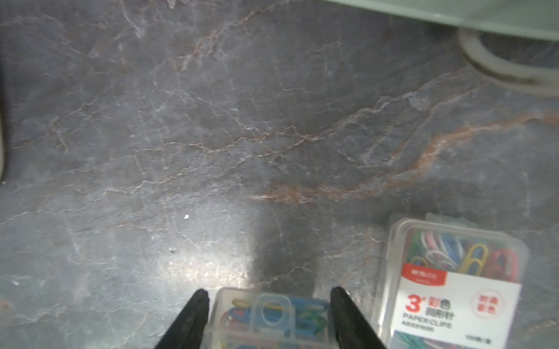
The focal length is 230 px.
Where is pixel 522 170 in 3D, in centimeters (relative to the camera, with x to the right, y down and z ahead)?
(12.3, -0.2, 12.0)

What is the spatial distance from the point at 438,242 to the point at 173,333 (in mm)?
113

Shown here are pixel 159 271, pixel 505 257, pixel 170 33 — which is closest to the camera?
pixel 505 257

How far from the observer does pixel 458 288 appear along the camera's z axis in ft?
0.347

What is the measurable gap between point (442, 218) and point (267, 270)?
0.335ft

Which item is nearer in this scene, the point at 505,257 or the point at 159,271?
the point at 505,257

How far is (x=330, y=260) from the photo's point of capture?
0.136 metres

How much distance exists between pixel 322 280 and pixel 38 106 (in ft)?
0.689

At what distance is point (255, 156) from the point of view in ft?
0.430

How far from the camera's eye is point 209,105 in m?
0.129

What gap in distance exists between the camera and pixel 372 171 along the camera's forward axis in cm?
12.6

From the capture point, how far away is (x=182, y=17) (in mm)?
123

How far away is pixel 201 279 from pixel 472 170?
167mm

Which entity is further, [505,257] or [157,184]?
[157,184]

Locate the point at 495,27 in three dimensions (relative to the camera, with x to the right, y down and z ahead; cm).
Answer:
(8.4, -5.4, 9.1)

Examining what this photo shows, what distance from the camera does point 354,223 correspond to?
0.432 feet

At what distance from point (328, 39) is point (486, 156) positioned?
3.90 inches

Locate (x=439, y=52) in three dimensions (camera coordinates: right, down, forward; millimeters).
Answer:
(80, -57, 115)

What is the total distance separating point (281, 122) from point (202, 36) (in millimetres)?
64

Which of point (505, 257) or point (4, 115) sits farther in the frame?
point (4, 115)

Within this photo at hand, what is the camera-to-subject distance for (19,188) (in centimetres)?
14.9

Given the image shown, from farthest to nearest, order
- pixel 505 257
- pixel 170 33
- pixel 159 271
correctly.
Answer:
pixel 159 271 > pixel 170 33 > pixel 505 257

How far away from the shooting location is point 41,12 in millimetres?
129
